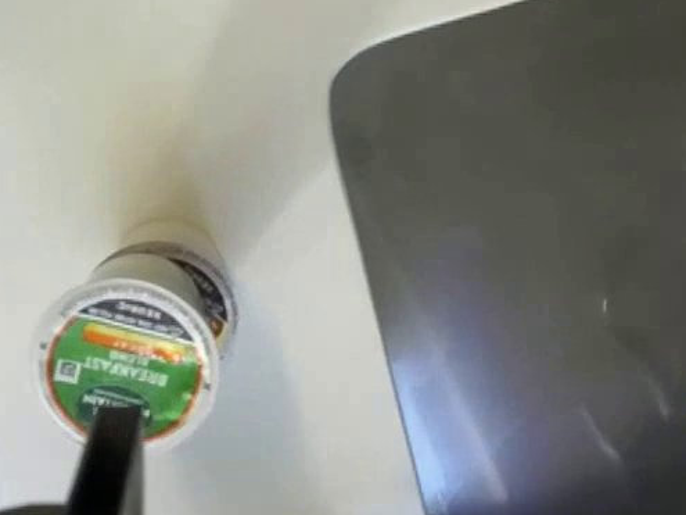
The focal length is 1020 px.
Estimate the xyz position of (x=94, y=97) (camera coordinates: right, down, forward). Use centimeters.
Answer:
(-7.9, -5.1, 32.2)

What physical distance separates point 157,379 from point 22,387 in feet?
0.37

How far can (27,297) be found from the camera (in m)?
0.34

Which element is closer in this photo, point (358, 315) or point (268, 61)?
point (268, 61)

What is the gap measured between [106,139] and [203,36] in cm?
4.5

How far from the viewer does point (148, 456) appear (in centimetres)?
36.2

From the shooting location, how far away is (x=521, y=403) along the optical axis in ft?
1.85

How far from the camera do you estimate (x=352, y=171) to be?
33.9 cm

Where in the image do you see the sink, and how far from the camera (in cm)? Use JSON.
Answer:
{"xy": [535, 256], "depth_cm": 35.7}

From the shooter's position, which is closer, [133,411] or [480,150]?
[133,411]

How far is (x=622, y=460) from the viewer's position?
0.58 metres

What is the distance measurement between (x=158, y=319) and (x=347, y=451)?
0.451 feet

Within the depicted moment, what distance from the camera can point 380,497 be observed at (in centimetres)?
37.8

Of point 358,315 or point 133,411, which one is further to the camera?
point 358,315

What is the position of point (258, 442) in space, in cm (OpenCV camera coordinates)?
(-3.1, 6.7, 36.5)

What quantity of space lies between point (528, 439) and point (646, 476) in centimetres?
7.2

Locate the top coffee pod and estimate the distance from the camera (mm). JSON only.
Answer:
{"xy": [140, 362], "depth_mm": 257}

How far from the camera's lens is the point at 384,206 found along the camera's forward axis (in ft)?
1.13

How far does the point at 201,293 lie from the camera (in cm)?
28.6
